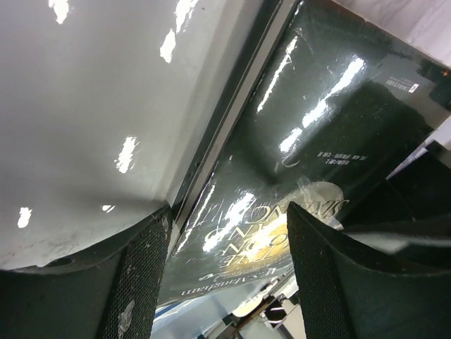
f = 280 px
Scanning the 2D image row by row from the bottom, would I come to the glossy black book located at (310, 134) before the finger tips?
no

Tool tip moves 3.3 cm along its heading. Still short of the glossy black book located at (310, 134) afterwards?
no

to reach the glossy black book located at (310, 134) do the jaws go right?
yes

